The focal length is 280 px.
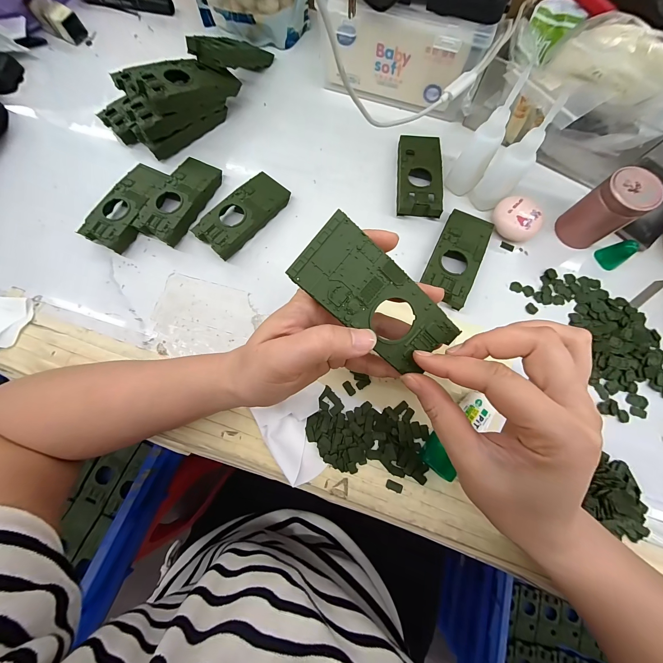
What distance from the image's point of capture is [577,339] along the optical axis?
0.476 ft

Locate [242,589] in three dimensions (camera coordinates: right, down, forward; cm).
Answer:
(-6.6, 19.3, 21.0)

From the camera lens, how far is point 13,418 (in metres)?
0.200

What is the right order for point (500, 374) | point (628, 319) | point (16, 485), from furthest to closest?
point (628, 319) > point (16, 485) > point (500, 374)

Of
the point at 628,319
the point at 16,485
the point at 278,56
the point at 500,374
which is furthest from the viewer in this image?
the point at 278,56

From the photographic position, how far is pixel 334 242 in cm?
15.4

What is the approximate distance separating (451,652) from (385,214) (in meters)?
1.050

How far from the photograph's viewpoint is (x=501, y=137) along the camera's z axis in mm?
263

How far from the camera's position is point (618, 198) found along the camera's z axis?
0.800 ft

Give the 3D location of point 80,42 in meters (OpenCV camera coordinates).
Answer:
(-0.342, -0.394, 0.384)

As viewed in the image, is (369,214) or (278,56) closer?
(369,214)

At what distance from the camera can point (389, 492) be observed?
0.247 meters

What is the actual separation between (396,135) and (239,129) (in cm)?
19.3

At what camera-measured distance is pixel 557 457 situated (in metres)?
0.126

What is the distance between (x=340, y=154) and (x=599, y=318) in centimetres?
32.9

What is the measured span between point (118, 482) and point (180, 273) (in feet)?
1.209

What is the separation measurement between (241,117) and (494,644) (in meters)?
1.065

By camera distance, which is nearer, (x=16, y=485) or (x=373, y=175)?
(x=16, y=485)

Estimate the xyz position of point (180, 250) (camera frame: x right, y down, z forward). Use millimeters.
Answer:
(-165, -89, 308)

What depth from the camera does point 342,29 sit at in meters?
0.296

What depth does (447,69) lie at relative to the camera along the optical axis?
0.965 feet

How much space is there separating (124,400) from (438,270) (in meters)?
0.285

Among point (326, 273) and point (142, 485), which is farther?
point (142, 485)
